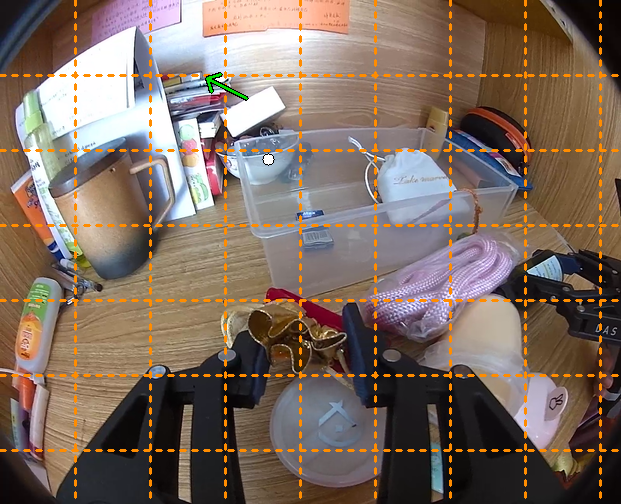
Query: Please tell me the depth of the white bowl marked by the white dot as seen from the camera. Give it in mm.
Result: 252 mm
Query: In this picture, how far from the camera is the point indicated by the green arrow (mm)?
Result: 244 mm
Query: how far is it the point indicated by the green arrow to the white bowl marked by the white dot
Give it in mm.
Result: 168 mm
